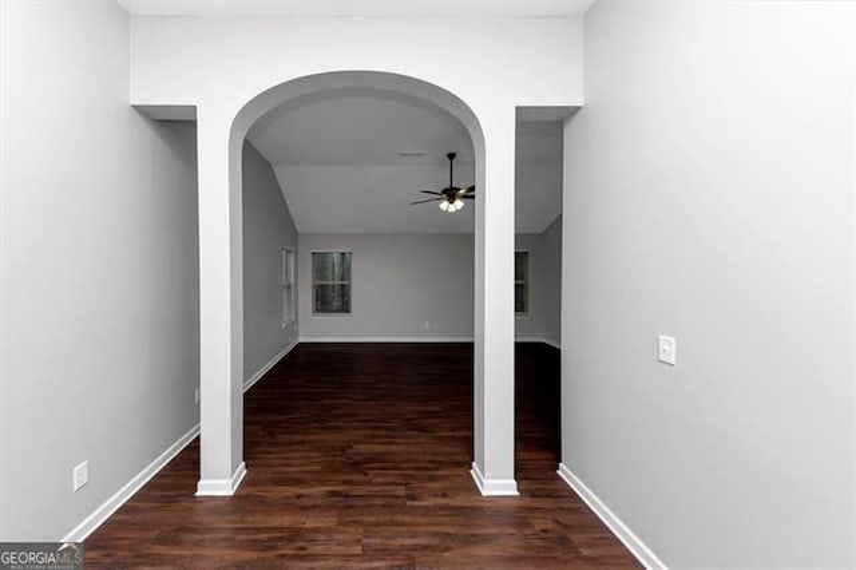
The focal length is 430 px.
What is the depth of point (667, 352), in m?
1.879
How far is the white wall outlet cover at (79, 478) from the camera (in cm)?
217.6
